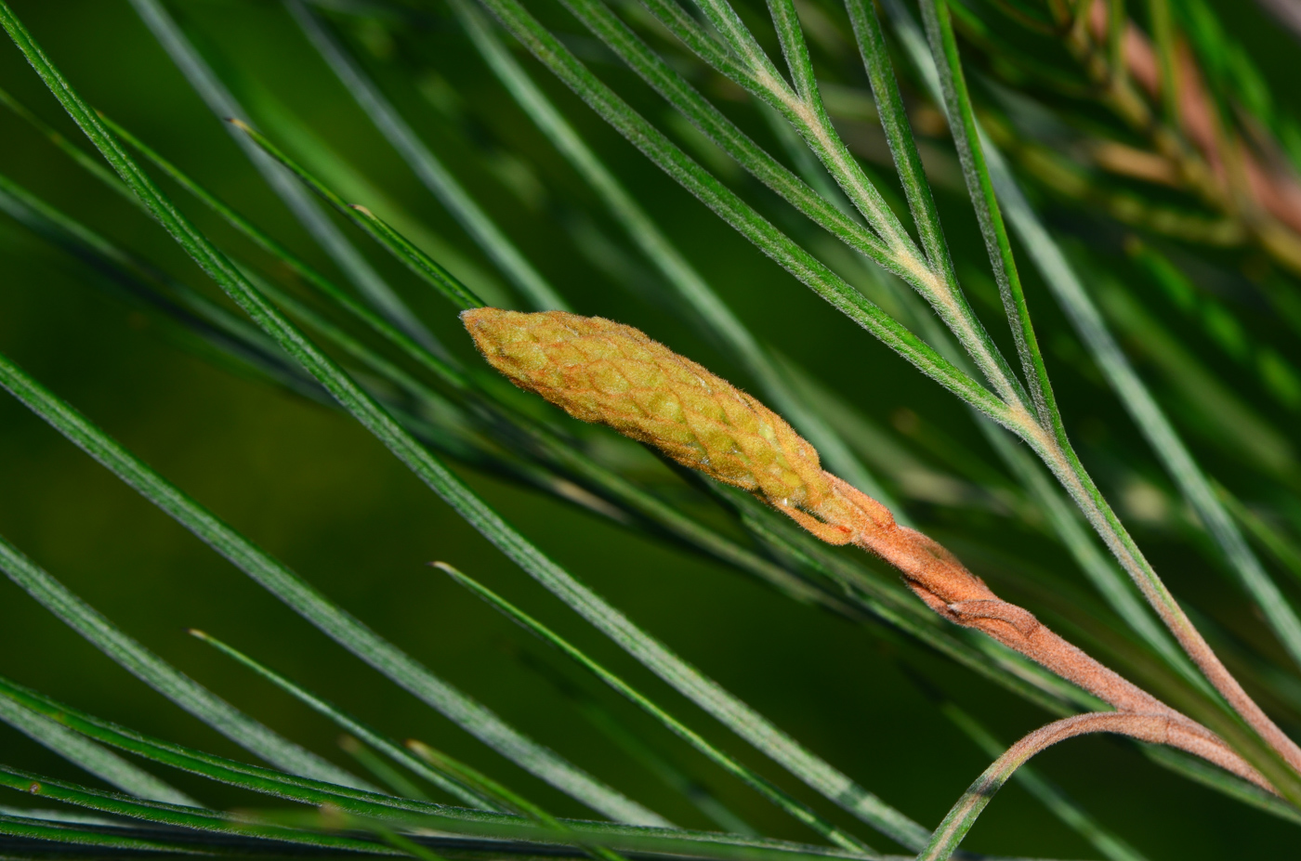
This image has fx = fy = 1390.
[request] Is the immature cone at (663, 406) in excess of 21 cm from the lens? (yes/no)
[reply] No.
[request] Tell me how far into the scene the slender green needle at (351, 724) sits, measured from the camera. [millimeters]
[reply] 103 mm.
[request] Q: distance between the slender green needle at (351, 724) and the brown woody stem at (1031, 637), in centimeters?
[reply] 5.0 cm.
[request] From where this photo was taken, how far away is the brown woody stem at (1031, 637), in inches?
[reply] 3.8 in.
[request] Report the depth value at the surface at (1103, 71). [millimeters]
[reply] 139 mm.
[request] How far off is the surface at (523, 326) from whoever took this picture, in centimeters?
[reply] 8.9 cm.
